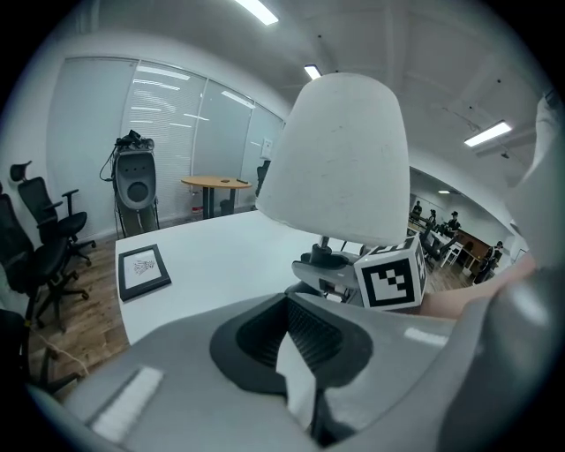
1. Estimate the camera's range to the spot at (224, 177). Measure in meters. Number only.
1.978
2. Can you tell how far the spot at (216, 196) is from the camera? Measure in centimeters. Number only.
225.5
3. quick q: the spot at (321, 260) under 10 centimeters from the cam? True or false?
False.
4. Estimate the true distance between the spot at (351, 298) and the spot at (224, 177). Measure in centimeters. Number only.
228.5
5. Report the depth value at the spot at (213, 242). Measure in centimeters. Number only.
38.3
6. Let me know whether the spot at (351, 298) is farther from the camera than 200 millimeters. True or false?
False.
